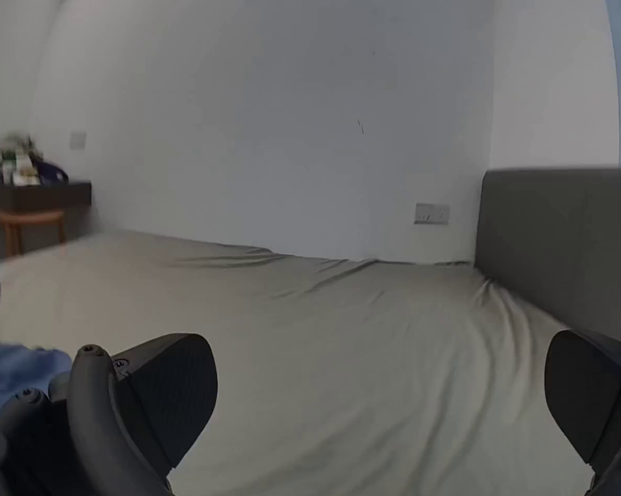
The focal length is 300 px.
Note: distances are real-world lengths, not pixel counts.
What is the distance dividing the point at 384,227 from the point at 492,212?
519 mm

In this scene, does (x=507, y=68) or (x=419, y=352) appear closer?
(x=419, y=352)

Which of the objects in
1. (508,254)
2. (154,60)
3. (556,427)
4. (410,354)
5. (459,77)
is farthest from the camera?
(154,60)

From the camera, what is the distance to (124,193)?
152.4 cm

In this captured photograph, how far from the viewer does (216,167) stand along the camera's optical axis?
4.667 ft

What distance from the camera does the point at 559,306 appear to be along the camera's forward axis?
2.196ft

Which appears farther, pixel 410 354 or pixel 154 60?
pixel 154 60

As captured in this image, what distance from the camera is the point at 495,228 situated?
1116 millimetres

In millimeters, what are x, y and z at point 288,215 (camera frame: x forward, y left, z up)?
(1432, 106, 155)

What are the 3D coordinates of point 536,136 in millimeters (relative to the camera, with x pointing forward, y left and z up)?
(843, -860, 409)

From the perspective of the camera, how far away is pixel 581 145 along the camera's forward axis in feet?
1.988

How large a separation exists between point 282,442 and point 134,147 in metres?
1.632

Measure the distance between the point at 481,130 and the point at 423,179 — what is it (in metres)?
0.410

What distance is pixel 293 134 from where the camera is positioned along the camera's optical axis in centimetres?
134.1

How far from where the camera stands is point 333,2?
1152 mm

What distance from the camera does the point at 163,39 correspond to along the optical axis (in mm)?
1297

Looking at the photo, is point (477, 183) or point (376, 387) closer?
point (376, 387)

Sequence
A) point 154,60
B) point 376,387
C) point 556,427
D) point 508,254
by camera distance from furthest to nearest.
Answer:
point 154,60, point 508,254, point 376,387, point 556,427

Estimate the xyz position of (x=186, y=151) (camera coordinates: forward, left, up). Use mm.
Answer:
(1423, 666, 461)

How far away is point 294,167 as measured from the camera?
1.377 metres

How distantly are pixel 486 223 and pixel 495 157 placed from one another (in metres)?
0.340

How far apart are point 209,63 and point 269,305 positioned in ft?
4.071

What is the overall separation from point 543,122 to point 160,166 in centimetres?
182.3
